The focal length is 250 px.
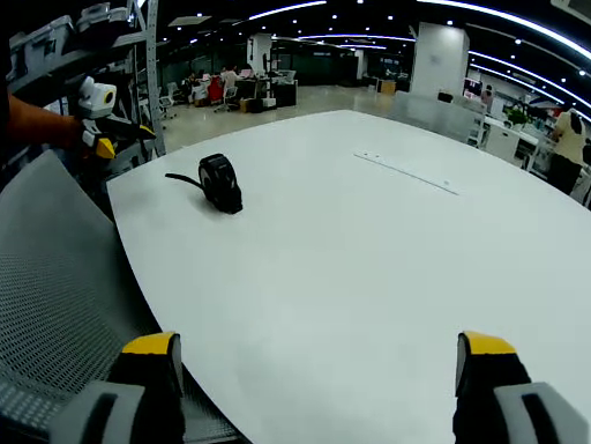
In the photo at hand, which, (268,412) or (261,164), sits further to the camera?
(261,164)

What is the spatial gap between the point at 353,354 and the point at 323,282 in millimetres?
99

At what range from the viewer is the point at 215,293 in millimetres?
275

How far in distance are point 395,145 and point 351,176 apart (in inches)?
13.08

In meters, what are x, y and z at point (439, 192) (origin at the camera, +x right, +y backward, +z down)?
(0.322, -0.479, -0.067)

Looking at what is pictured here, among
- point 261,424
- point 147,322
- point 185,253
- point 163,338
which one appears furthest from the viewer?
point 185,253

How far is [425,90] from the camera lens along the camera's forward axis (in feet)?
14.941

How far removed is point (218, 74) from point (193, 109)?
3.830 ft

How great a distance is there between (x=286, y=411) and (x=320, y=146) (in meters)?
0.657

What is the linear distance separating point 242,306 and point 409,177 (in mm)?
475

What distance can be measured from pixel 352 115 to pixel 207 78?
577.8cm

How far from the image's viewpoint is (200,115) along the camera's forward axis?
4679 mm

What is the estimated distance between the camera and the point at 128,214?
414 millimetres

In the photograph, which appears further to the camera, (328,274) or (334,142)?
(334,142)

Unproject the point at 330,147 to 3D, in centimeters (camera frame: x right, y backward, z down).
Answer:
(10.0, -68.6, -21.8)

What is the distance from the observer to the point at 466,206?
0.433m

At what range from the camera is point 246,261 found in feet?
1.044

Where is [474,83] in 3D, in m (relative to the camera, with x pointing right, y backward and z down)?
(4.455, -4.197, -3.575)

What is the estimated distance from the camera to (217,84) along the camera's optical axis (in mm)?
4870

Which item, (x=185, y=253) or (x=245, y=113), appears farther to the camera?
(x=245, y=113)

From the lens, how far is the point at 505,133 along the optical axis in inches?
73.08

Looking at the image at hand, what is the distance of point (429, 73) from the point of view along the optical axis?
14.058 ft

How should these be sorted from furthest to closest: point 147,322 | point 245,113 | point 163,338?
point 245,113 → point 147,322 → point 163,338
